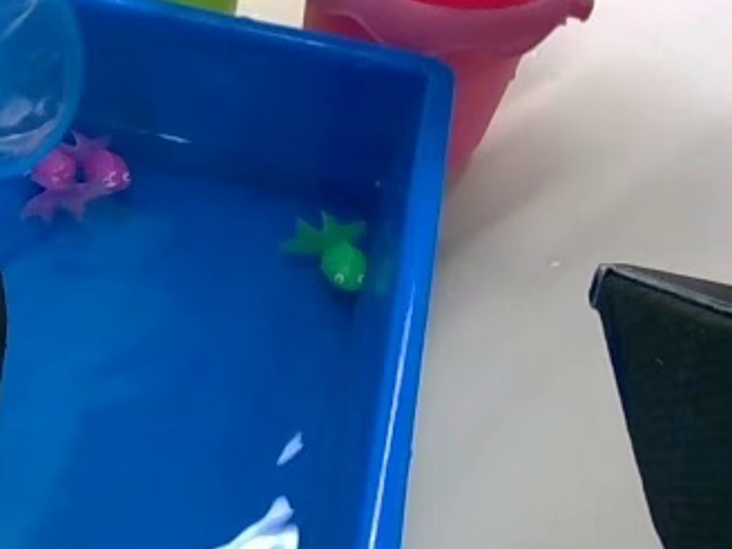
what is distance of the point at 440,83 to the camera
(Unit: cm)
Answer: ~32.6 cm.
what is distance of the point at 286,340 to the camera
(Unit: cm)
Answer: ~31.2 cm.
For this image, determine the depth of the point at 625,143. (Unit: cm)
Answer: ~45.0 cm.
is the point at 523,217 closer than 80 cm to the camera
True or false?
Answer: True.
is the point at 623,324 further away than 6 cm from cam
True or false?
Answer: True.
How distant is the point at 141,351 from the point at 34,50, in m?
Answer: ~0.111 m.
